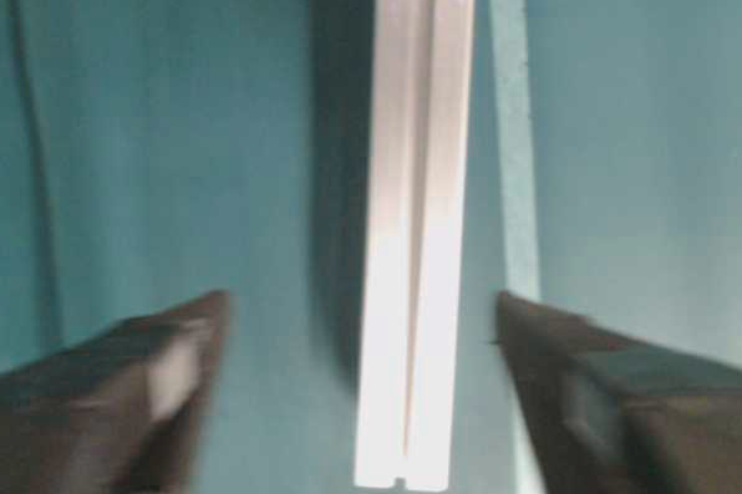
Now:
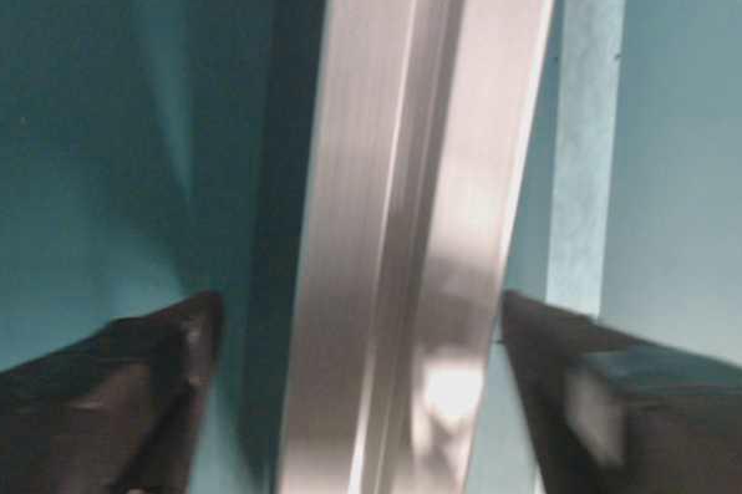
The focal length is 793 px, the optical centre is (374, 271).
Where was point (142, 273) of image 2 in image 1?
[281, 254]
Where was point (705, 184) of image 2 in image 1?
[590, 184]
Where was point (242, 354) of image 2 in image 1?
[338, 298]
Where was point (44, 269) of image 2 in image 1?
[227, 256]
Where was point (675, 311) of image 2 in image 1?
[582, 258]
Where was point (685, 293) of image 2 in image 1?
[587, 246]
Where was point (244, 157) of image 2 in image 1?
[336, 186]
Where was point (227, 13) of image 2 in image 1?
[324, 111]
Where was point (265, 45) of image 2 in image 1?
[345, 126]
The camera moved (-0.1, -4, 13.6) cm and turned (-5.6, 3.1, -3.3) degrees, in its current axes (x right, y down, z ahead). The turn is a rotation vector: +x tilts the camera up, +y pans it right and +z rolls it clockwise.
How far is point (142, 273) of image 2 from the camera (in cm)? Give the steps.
Same point in image 1: (281, 254)
Lens distortion: small
With the camera's turn undone = (281, 254) rotated by (5.6, -3.1, 3.3) degrees = (240, 169)
Shift in y = 169 - 273 = -104 px
Pixels from centre = 169 - 271 = -102 px
Depth = (focal length × move down - pixels from centre × move ahead) / shift = (793 × (-4) - (-102) × 13.6) / (-104) = (-3172 - (-1387.2)) / (-104) = -1784.8 / (-104) = 17.2 cm
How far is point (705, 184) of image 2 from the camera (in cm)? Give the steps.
Same point in image 1: (590, 184)
Lens distortion: small
With the camera's turn undone = (590, 184) rotated by (5.6, -3.1, 3.3) degrees = (554, 118)
Shift in x = 554 - 705 = -151 px
Pixels from centre = 554 - 374 = 180 px
Depth = (focal length × move right - pixels from centre × move ahead) / shift = (793 × (-0.1) - 180 × 13.6) / (-151) = (-79.3 - 2448) / (-151) = -2527.3 / (-151) = 16.7 cm
